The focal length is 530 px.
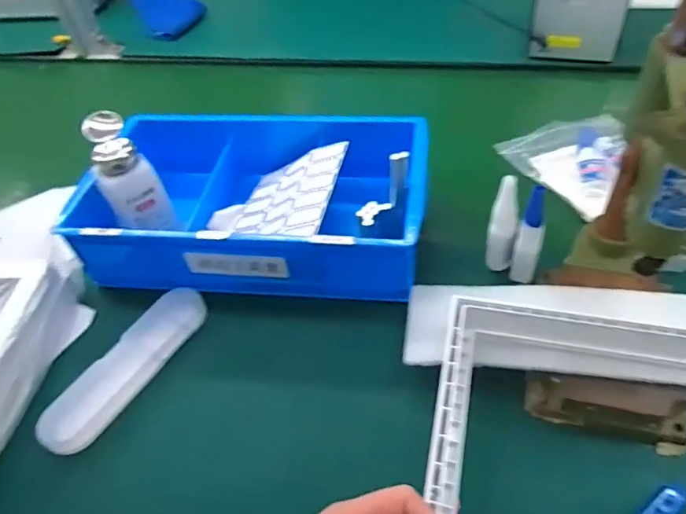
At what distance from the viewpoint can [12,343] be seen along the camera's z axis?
486 mm

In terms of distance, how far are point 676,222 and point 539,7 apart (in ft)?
1.70

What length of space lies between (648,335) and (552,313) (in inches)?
2.81

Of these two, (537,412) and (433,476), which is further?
(537,412)

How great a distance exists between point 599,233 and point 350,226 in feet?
0.77

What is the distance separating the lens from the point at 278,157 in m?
0.70

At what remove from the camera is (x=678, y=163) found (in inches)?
11.72

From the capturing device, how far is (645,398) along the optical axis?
398 mm

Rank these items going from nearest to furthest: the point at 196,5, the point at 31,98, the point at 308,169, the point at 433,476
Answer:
the point at 433,476, the point at 308,169, the point at 196,5, the point at 31,98

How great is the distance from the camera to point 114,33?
952 mm

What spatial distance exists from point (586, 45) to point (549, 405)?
1.846 ft

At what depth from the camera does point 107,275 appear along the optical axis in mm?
574

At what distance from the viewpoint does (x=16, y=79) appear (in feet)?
3.94

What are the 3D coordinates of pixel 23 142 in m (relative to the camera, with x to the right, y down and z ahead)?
(-0.758, -0.272, 1.303)

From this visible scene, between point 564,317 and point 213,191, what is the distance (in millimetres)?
385

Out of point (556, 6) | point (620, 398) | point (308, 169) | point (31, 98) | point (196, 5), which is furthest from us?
point (31, 98)

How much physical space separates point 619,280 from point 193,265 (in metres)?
0.40

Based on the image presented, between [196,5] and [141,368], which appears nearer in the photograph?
[141,368]

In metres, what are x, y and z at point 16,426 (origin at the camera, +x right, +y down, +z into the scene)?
(-0.283, 0.147, 0.476)

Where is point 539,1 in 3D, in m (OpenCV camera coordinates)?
(0.269, -0.350, 0.713)

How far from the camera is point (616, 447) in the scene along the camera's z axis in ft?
1.38

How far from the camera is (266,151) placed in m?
0.69

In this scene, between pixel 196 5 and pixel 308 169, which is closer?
pixel 308 169
